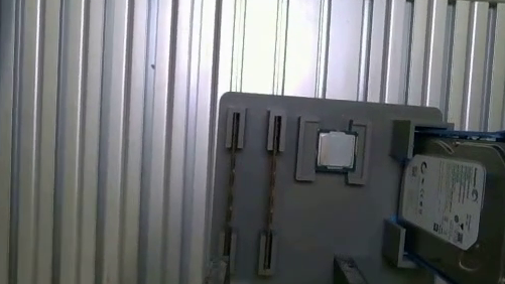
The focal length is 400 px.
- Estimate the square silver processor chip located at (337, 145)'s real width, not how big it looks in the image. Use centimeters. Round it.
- about 3 centimeters
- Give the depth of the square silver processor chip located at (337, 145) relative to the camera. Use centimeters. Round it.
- about 35 centimeters
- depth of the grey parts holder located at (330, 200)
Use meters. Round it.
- about 0.37 meters
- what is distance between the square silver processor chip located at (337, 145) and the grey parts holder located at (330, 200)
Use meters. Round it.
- about 0.05 meters
